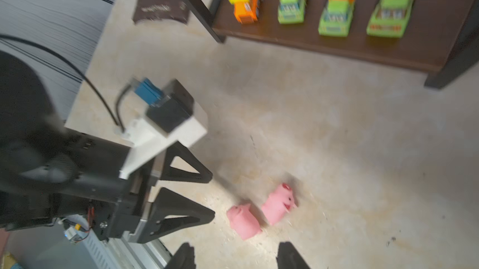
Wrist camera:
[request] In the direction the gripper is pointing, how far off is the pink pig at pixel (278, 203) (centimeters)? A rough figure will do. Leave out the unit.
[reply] 10
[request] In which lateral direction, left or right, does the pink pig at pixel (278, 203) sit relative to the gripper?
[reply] right
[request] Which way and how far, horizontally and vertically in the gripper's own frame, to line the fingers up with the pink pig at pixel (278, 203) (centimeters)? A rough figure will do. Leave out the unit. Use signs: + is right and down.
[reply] (4, 8)
